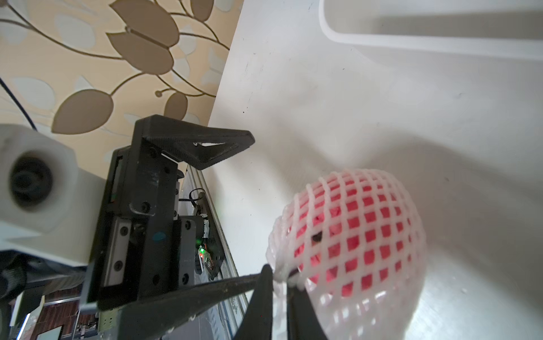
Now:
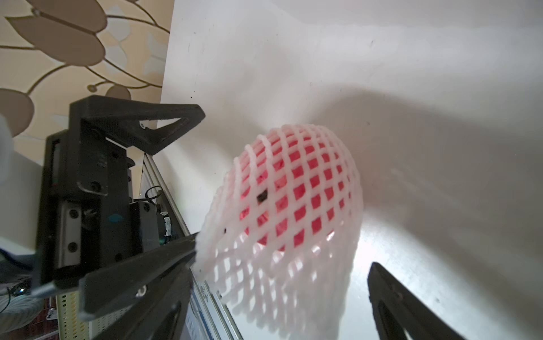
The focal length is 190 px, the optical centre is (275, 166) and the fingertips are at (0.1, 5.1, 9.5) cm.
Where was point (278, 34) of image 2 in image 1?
[345, 70]
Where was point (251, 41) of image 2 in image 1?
[314, 70]
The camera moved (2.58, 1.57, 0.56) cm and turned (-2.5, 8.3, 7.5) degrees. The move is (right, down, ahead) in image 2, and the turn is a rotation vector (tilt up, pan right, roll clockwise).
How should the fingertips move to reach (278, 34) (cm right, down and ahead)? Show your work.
In image 1: (345, 70)
Lens distortion: small
With the camera's turn undone = (345, 70) rotated by (2.5, -8.3, -7.5) degrees = (303, 57)
Disparity in x = 303 - 278 = 25 px
Pixels from centre = 303 - 275 = 28 px
Depth = (focal length * move right - pixels from centre * move ahead) / disparity = (190 * 2.58 - 28 * 0.56) / 25 = (490.2 - 15.68) / 25 = 474.52 / 25 = 19.0 cm
Right of the camera ≈ 0.2 cm
Down from the camera ≈ -12.3 cm
Offset = (right, down, depth) - fingertips = (0.2, -12.3, 19.0) - (0.1, 5.1, 9.5) = (0.1, -17.4, 9.5) cm
Between the fingers? no
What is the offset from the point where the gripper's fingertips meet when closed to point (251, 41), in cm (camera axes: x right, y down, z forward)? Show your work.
In image 1: (314, 70)
Lens distortion: small
With the camera's turn undone = (314, 70) rotated by (2.5, -8.3, -7.5) degrees = (273, 58)
Disparity in x = 273 - 251 = 22 px
Pixels from centre = 273 - 275 = -2 px
Depth = (focal length * move right - pixels from centre * move ahead) / disparity = (190 * 2.58 - (-2) * 0.56) / 22 = (490.2 - (-1.12)) / 22 = 491.32 / 22 = 22.3 cm
Right of the camera ≈ -2.9 cm
Down from the camera ≈ -13.7 cm
Offset = (right, down, depth) - fingertips = (-2.9, -13.7, 22.3) - (0.1, 5.1, 9.5) = (-3.0, -18.8, 12.8) cm
Between the fingers? no
